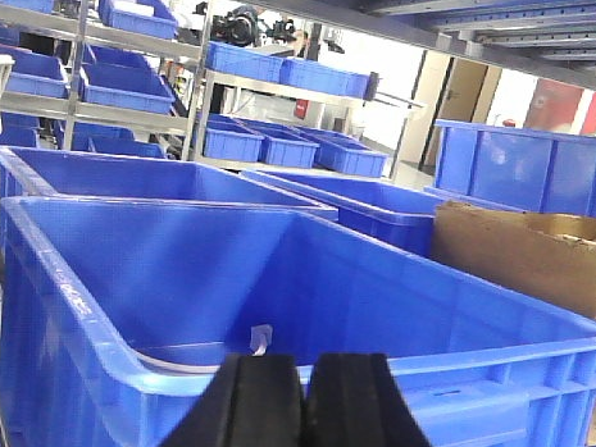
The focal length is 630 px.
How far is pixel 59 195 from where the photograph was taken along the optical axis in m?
0.621

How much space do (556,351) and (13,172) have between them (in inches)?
25.50

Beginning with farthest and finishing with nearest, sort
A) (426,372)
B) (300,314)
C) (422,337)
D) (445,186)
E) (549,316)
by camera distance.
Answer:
(445,186) → (300,314) → (422,337) → (549,316) → (426,372)

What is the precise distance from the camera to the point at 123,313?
655mm

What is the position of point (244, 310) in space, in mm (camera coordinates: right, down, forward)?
(-62, 100, 729)

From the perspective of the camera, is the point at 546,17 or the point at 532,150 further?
the point at 532,150

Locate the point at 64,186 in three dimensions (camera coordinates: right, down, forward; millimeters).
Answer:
(-385, -62, 1046)

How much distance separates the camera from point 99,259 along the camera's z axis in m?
0.632

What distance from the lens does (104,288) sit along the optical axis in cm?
64.0

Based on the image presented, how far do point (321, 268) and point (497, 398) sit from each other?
1.193ft

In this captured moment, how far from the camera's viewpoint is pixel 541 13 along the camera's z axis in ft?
3.289

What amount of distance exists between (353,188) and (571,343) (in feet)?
3.262

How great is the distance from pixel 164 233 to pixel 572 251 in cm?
41.8

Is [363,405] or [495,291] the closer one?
[363,405]

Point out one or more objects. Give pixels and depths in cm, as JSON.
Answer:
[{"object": "thin white strap", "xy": [260, 340], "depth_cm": 73.0}, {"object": "large blue bin", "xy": [500, 384], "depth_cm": 33.7}]

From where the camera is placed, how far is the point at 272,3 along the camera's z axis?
3.494ft

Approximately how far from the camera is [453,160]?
142.4cm

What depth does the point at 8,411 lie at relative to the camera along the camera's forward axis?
1.621 feet
